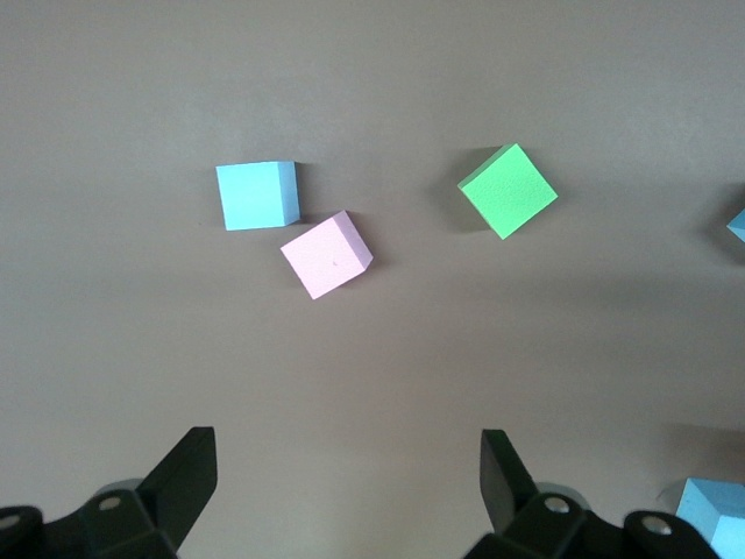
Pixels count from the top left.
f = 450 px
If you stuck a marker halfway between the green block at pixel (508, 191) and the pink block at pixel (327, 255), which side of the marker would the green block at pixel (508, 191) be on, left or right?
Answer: right
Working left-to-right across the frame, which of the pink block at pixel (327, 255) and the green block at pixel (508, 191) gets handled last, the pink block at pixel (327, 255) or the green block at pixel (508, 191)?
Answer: the green block
